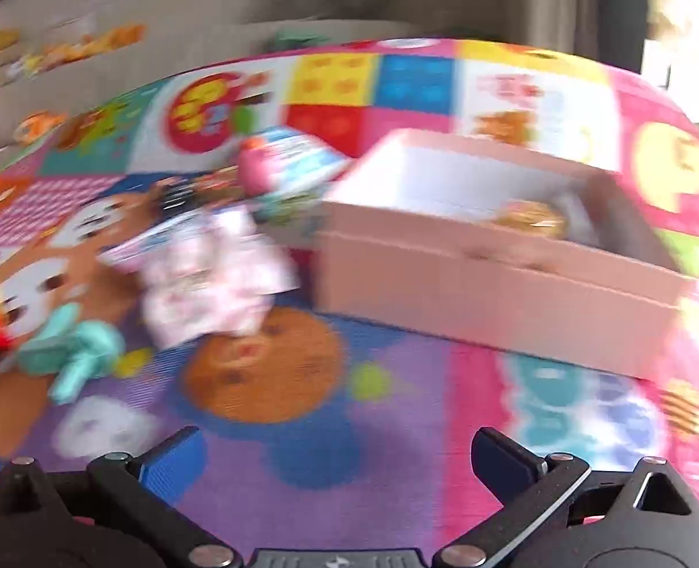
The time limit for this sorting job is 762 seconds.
Measured from the camera, is point (93, 253) farther than the open pink box seen at (491, 286)? Answer yes or no. Answer: yes
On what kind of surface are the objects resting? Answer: A colourful, cartoon-patterned covering
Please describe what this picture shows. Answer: A blurry view between two dark gripper fingers shows an open pink box, a teal object, a ruffled pink-and-white item and other small items on a brightly patterned surface.
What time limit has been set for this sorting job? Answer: 762 seconds
Can you see whether point (696, 399) or point (671, 494) is farther from the camera? Use a full sentence. Answer: Of point (696, 399) and point (671, 494), the more distant from the viewpoint is point (696, 399).
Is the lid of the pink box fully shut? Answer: No, the box is open.
Is the separation between the teal plastic toy seen at (73, 351) and the camera under 7 cm? Answer yes or no. Answer: no
